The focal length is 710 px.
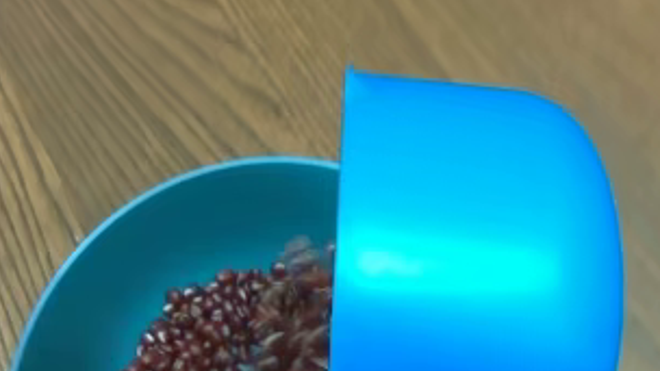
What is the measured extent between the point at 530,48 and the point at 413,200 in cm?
33.0

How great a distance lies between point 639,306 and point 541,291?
0.899 feet

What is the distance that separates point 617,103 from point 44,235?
0.310 meters

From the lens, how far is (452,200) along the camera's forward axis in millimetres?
98

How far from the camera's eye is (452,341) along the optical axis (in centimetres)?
9.5

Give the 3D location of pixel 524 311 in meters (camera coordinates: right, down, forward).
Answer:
(0.027, 0.017, 0.095)

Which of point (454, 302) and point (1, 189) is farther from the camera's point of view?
point (1, 189)

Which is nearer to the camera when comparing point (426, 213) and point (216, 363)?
point (426, 213)

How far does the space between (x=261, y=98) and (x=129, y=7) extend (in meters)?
0.097

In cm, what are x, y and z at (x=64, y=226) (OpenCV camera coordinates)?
(-13.1, 2.1, 35.0)

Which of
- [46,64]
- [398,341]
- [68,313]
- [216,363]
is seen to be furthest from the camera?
[46,64]

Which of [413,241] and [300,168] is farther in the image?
[300,168]

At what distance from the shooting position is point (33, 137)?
37.1 cm

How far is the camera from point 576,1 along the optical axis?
16.43 inches

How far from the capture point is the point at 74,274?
23.8 cm

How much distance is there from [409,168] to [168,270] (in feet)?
0.628

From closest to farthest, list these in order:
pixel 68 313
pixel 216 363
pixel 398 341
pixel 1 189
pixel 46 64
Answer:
pixel 398 341
pixel 68 313
pixel 216 363
pixel 1 189
pixel 46 64

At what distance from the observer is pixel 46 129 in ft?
1.224

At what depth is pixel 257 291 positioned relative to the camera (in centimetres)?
27.8

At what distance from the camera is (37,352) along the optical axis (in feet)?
0.753

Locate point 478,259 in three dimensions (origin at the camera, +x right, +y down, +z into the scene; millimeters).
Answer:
(20, 10, 96)

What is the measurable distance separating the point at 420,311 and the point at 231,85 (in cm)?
30.8

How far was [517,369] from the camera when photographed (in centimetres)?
9.6
